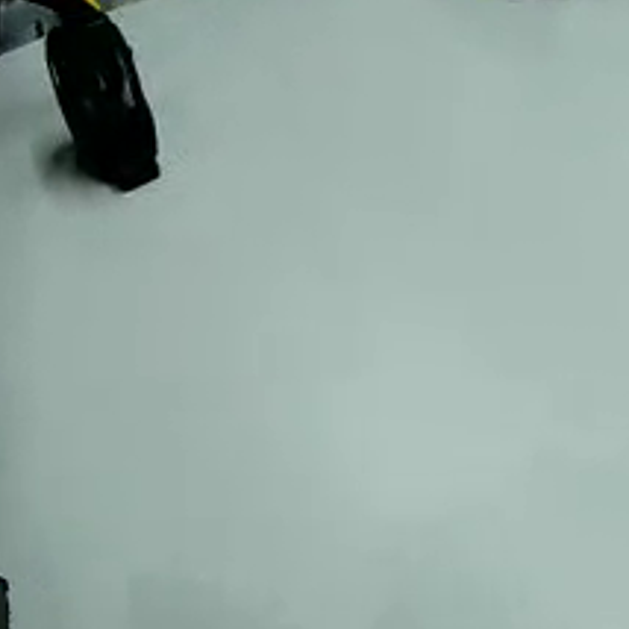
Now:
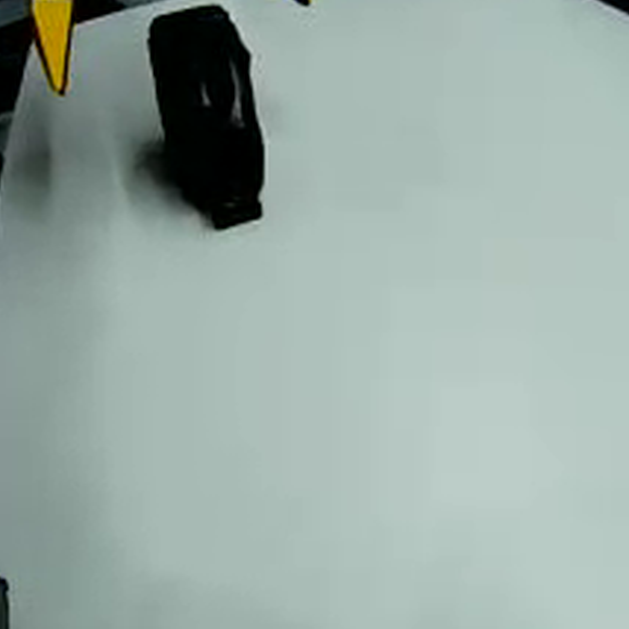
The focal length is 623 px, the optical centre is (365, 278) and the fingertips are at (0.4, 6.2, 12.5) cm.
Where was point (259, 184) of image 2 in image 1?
[154, 150]
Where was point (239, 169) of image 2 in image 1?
[135, 139]
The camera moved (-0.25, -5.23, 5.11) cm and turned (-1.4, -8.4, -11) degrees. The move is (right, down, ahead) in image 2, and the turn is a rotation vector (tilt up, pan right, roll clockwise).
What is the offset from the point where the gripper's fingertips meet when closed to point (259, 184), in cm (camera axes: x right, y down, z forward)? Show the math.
In image 1: (154, 150)
Lens distortion: too large to triangulate
Depth by eye: about 29.2 cm
Right of the camera: about -5.1 cm
Down from the camera: about -4.5 cm
Offset = (right, down, depth) - fingertips = (-5.1, -4.5, 29.2) - (0.4, 6.2, 12.5) = (-5.5, -10.7, 16.7) cm
Is that point where the fingertips would close? no
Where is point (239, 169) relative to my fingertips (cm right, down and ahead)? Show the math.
In image 1: (135, 139)
Lens distortion: too large to triangulate
Depth by eye: about 28.6 cm
Right of the camera: about -6.0 cm
Down from the camera: about -5.2 cm
Offset = (right, down, depth) - fingertips = (-6.0, -5.2, 28.6) - (0.4, 6.2, 12.5) = (-6.4, -11.4, 16.1) cm
Is that point where the fingertips would close? no
